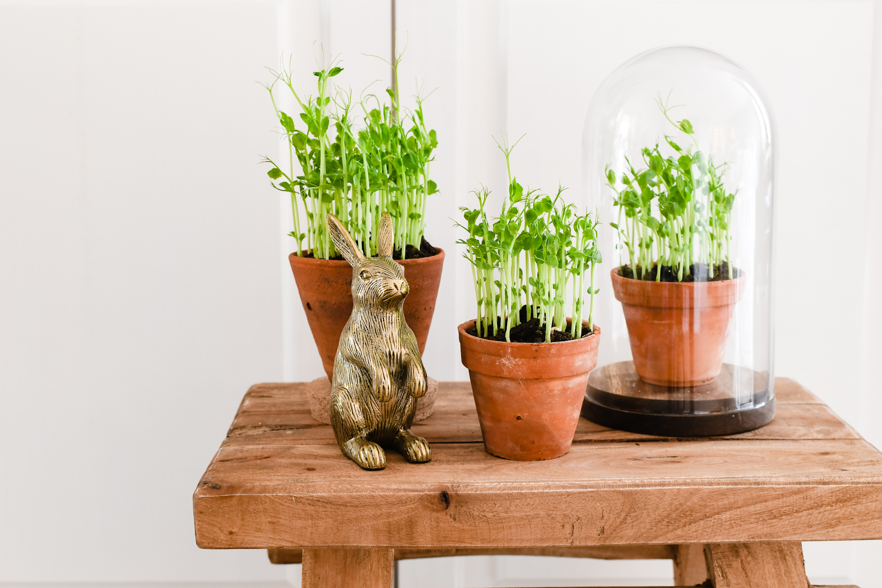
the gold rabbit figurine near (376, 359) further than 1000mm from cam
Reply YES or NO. NO.
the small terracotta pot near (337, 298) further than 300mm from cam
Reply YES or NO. YES.
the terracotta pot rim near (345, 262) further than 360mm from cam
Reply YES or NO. YES.
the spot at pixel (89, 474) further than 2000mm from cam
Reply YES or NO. NO.
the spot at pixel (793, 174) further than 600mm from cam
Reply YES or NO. YES.
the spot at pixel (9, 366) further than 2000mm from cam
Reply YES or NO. NO.
